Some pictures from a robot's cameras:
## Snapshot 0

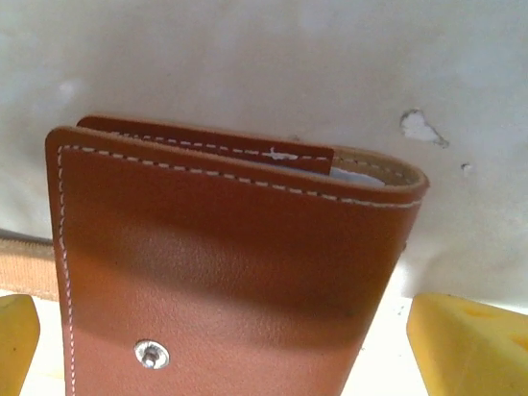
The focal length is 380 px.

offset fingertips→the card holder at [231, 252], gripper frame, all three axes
0.1 cm to the right; 2.5 cm up; 0.8 cm back
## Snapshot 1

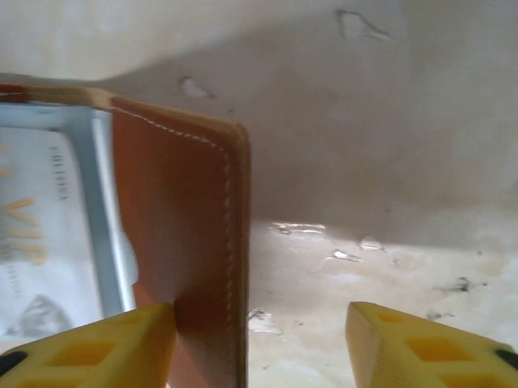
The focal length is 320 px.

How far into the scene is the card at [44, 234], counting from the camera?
11.1 cm
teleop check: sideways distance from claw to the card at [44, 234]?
7.6 cm to the left
